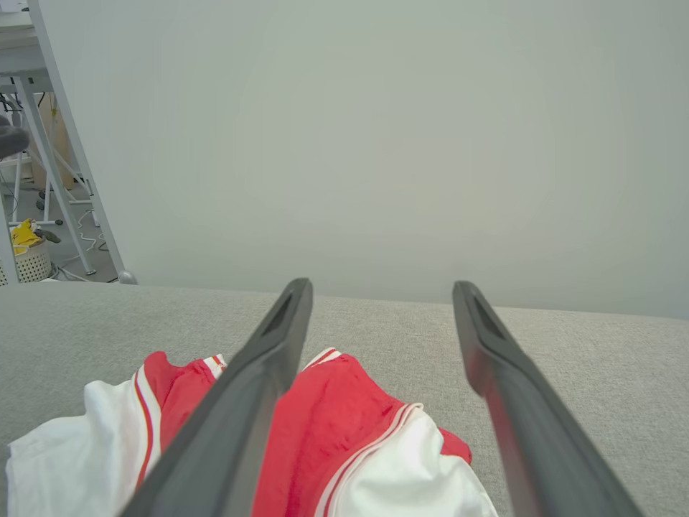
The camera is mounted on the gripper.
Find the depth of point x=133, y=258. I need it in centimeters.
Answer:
82.6
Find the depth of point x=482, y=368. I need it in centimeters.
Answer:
7.8
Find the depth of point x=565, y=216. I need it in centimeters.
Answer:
52.4
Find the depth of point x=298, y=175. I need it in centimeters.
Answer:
61.8
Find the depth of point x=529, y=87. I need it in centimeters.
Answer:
46.2
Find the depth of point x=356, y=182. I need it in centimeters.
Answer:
59.4
